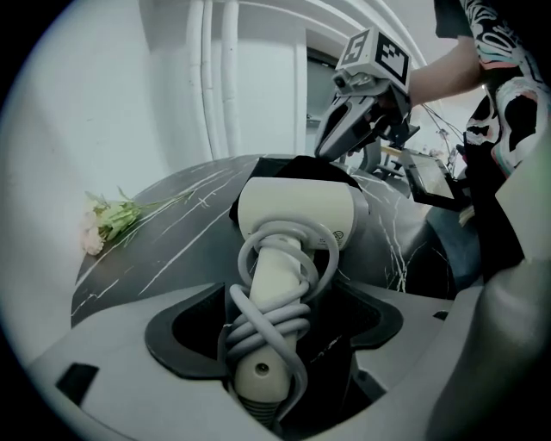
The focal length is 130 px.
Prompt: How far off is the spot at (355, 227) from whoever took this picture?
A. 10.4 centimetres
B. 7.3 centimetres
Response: A

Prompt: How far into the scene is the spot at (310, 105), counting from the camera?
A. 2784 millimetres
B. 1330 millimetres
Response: B

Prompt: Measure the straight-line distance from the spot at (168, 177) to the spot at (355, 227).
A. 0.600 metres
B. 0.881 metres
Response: A

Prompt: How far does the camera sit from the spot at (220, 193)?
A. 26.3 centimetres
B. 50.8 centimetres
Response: A

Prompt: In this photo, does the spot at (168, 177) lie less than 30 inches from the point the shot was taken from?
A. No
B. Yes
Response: B

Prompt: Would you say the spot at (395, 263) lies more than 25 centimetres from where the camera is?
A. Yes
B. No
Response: B

